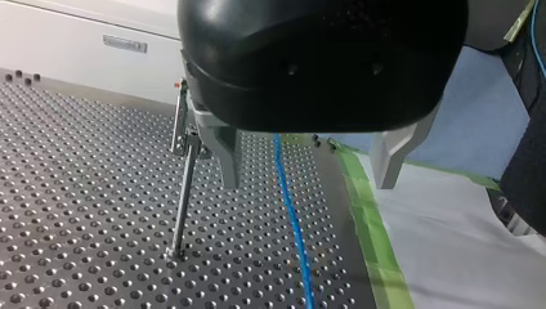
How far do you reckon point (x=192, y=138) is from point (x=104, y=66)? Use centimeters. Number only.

94.6

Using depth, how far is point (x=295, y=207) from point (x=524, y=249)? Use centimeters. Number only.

37.8

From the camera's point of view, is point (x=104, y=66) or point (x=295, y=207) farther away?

point (x=104, y=66)

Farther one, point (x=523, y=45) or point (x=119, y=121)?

point (x=523, y=45)

